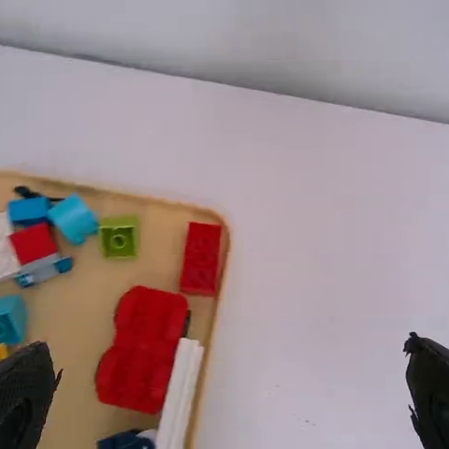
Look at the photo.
Measure how far the red block located at x=204, y=238 is from the gripper's fingertips.
Answer:
9.6in.
